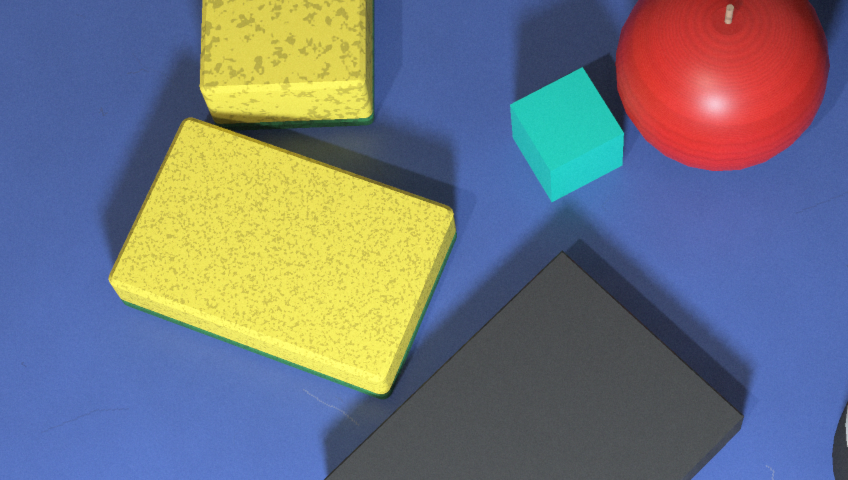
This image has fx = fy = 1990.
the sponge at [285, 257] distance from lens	72.2 cm
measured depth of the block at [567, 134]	72.5 cm
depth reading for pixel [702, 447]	69.1 cm
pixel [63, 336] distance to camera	74.5 cm
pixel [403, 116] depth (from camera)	76.6 cm
